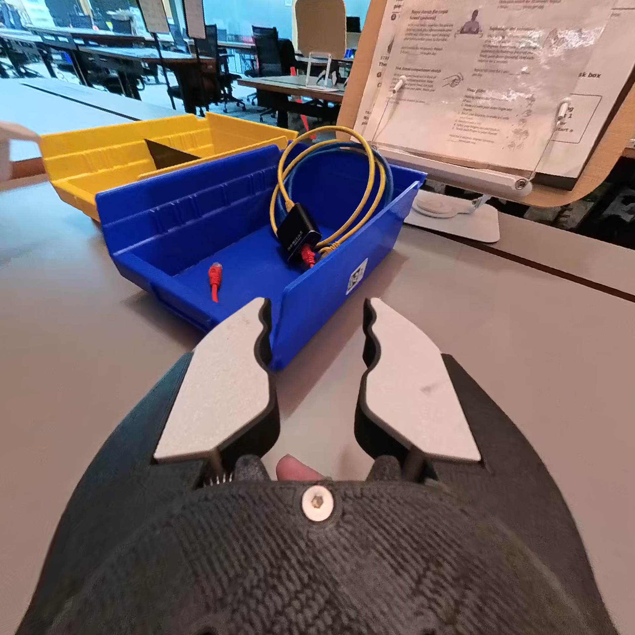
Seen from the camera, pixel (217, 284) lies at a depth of 30.3 centimetres.
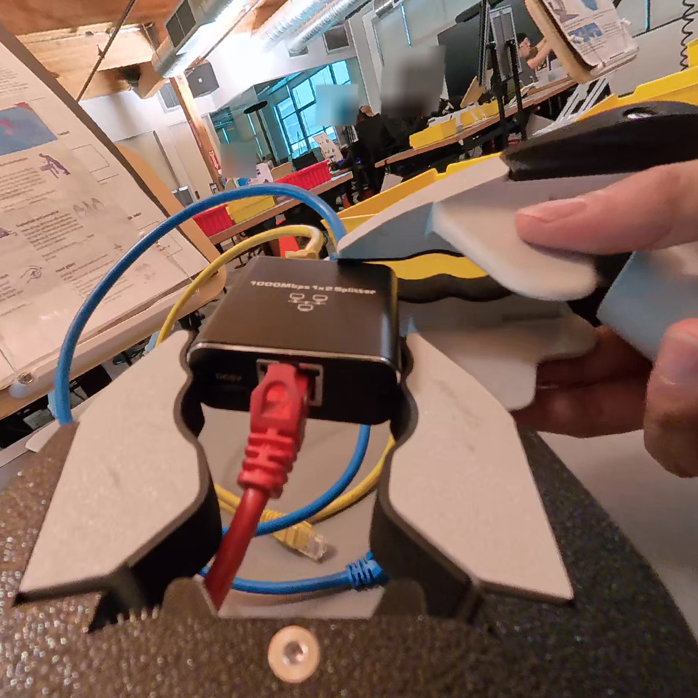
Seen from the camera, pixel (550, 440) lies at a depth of 24.7 centimetres.
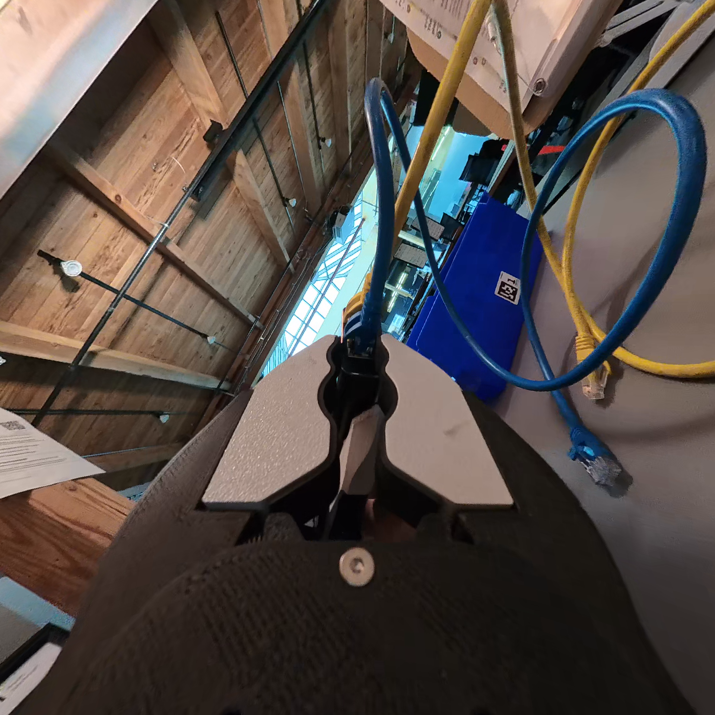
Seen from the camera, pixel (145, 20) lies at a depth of 216.6 centimetres.
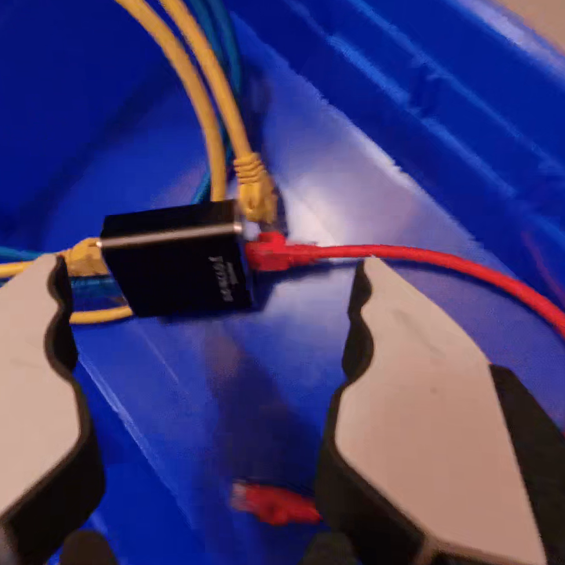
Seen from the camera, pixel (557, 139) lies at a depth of 13.0 centimetres.
